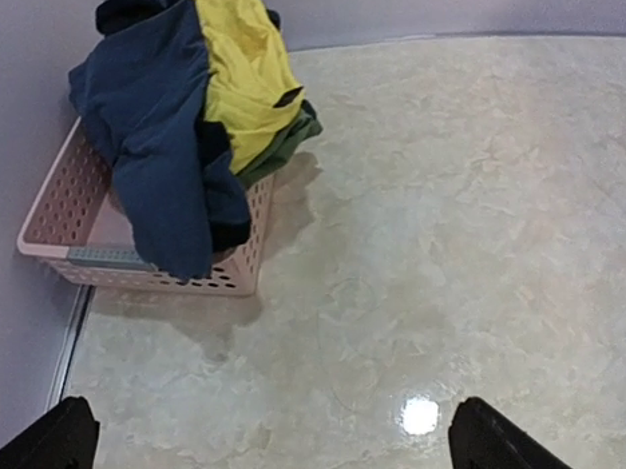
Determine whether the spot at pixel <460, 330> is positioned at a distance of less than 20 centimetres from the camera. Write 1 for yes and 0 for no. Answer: 0
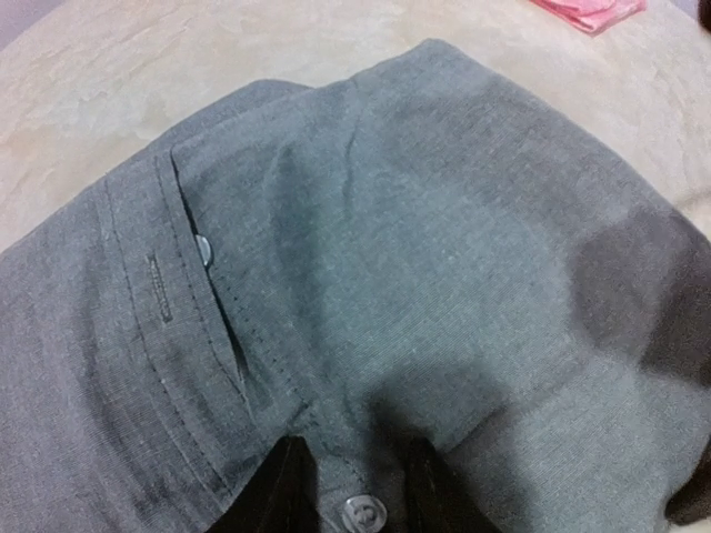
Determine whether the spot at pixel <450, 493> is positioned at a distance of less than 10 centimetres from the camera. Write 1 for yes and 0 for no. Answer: 1
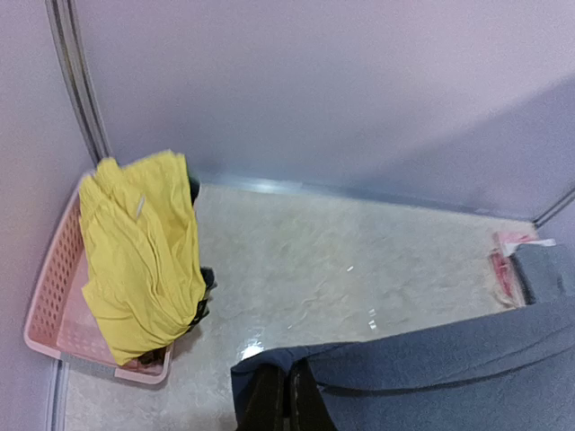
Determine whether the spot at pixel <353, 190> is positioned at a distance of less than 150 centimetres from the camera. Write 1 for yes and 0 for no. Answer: 1
